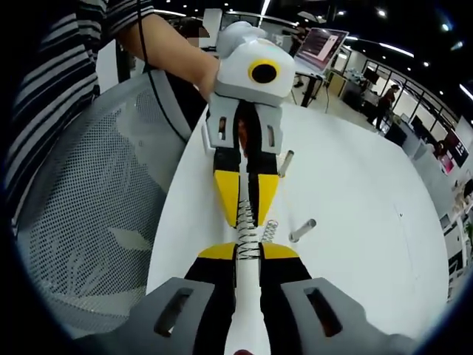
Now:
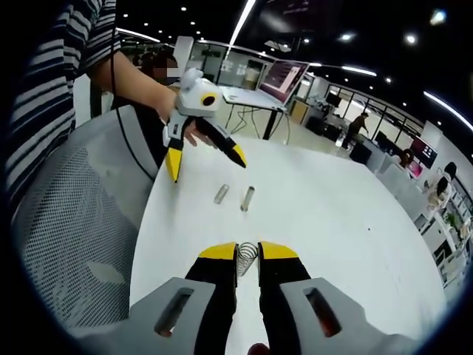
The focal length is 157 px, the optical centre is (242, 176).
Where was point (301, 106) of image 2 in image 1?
[339, 79]
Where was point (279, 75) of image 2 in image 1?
[316, 44]
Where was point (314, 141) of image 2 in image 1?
[352, 115]
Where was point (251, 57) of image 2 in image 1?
[285, 27]
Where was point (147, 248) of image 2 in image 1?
[176, 213]
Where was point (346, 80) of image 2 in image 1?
[383, 57]
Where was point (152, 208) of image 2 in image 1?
[184, 171]
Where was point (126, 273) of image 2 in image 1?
[152, 240]
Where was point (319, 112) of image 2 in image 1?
[357, 86]
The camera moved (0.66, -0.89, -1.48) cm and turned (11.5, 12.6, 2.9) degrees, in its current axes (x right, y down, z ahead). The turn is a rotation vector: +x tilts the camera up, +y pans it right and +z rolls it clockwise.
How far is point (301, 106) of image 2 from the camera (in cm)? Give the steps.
Match in image 1: (339, 79)
Lens distortion: too large to triangulate
Depth by eye ~ 412.2 cm
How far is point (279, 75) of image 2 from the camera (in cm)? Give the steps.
Match in image 1: (316, 44)
Lens distortion: too large to triangulate
Depth by eye ~ 67.4 cm
